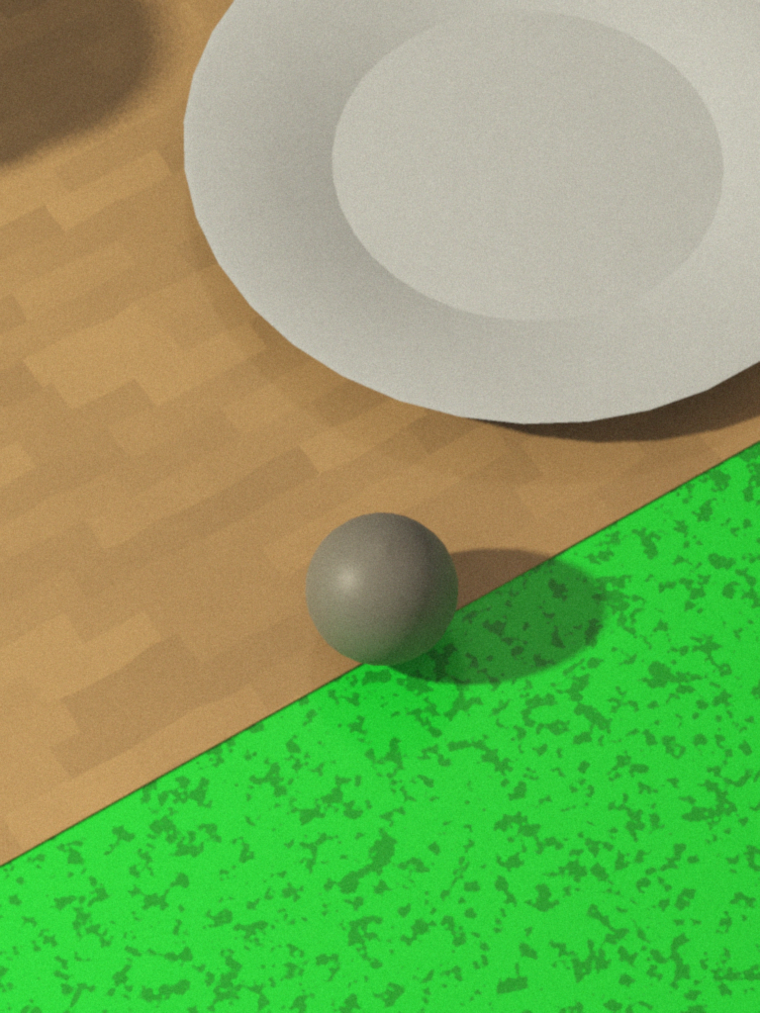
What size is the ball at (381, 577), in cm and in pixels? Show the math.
Physical size ≈ 4.2 cm
Edge pixels: (381, 512), (381, 665)
Apparent size = 665 − 512 = 153 px
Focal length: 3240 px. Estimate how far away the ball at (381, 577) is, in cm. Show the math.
Distance = focal length × physical size ÷ apparent size = 3240 × 4.2 ÷ 153 = 88.9 cm
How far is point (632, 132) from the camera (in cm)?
101.3
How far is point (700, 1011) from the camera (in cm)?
86.3
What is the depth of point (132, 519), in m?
0.942
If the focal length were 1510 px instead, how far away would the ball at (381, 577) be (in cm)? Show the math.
Distance = focal length × physical size ÷ apparent size = 1510 × 4.2 ÷ 153 = 41.5 cm
